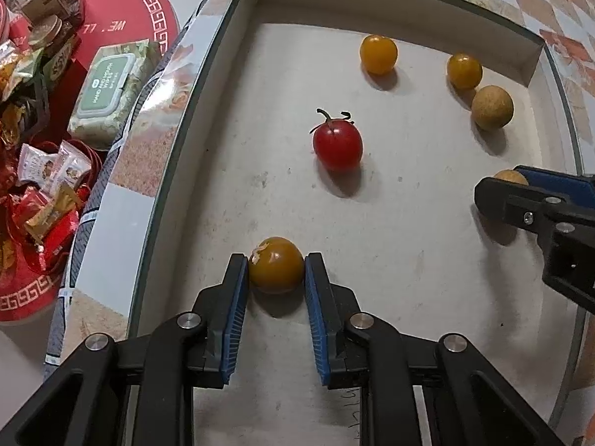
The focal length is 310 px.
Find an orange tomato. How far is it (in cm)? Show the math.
Pixel: (276, 264)
Edges: (276, 236), (276, 293)
Size in the image = 293 - 236 = 57 px
Actual size ~ 2.2 cm
Depth = focal length * actual size / size in the image = 310 * 2.2 / 57 = 12.0 cm
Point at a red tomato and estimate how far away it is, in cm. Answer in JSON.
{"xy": [338, 146], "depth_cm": 12.6}
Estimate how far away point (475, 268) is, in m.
0.12
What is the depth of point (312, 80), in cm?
15.9
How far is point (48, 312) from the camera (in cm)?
31.7
